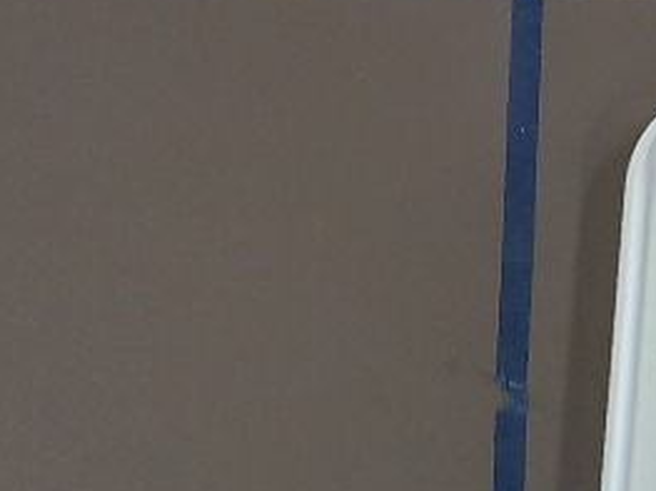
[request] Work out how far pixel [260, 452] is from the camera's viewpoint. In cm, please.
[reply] 37 cm
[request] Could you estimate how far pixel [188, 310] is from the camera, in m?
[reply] 0.37 m
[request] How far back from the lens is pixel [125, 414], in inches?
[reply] 15 in
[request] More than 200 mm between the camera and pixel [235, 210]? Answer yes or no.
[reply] Yes
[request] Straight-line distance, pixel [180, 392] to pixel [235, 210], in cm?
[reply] 6 cm
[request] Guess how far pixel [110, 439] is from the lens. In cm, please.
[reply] 37 cm
